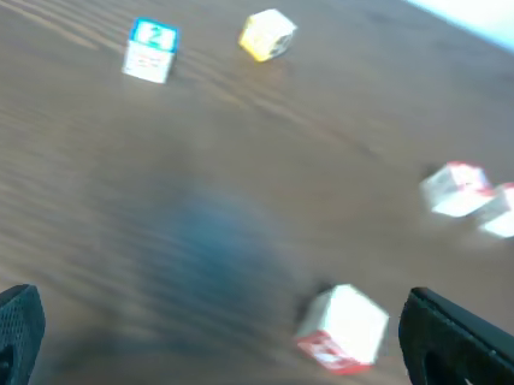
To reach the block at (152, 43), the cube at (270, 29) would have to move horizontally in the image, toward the left.
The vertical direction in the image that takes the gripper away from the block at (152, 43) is down.
